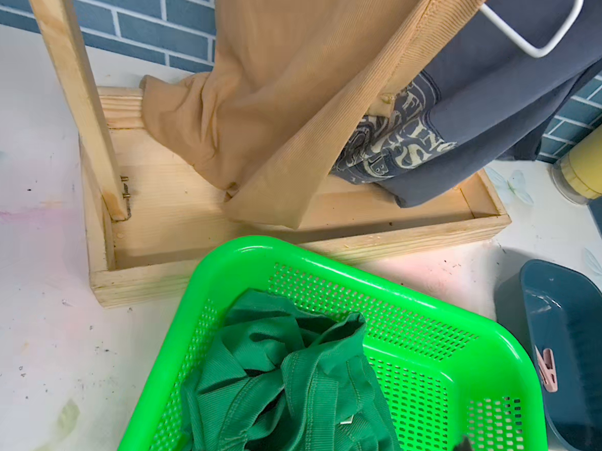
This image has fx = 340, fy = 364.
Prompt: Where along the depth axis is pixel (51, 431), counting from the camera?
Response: 0.306m.

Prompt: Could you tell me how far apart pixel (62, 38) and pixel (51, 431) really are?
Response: 0.295m.

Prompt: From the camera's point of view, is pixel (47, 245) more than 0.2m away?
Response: Yes.

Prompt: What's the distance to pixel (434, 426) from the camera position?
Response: 0.381m.

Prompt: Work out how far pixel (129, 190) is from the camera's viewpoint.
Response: 0.435m.

